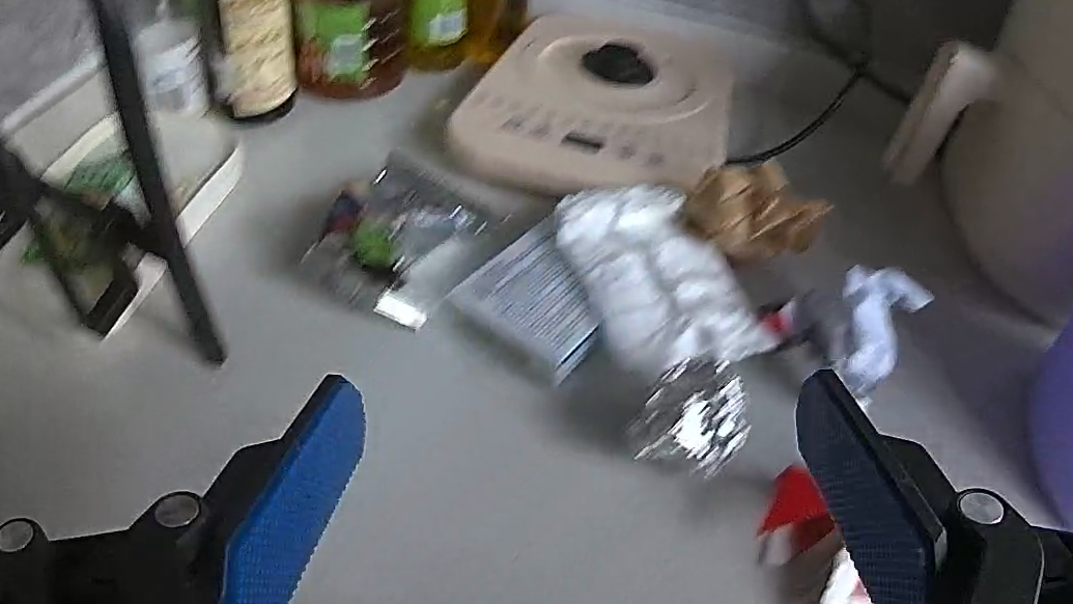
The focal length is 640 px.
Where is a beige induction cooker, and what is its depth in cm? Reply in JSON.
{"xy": [594, 108], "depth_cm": 42.0}
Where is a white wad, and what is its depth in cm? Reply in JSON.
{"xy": [651, 274], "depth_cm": 30.0}
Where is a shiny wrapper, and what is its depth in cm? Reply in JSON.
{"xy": [392, 232], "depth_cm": 28.5}
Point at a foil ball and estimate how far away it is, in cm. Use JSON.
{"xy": [687, 414], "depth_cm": 23.4}
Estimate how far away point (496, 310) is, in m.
0.282
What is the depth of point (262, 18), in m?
0.360
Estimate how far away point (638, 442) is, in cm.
24.8
